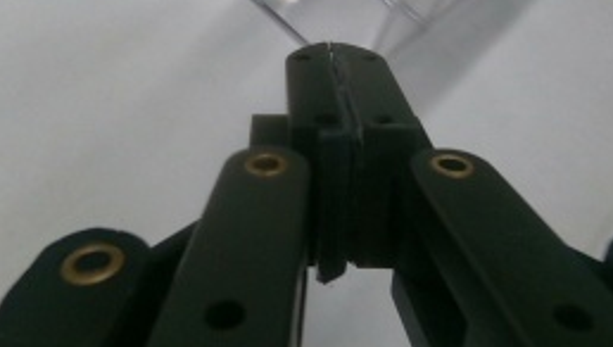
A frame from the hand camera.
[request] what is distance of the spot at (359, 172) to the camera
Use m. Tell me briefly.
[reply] The spot at (359, 172) sits 0.088 m from the camera.
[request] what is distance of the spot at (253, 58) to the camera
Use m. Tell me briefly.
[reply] The spot at (253, 58) sits 0.177 m from the camera.
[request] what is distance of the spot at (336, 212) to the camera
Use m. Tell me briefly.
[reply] The spot at (336, 212) sits 0.089 m from the camera.
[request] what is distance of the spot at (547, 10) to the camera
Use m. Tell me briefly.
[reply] The spot at (547, 10) sits 0.205 m from the camera.
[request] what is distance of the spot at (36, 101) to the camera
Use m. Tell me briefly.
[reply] The spot at (36, 101) sits 0.158 m from the camera.
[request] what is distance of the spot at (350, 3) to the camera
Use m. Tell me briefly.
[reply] The spot at (350, 3) sits 0.193 m from the camera.
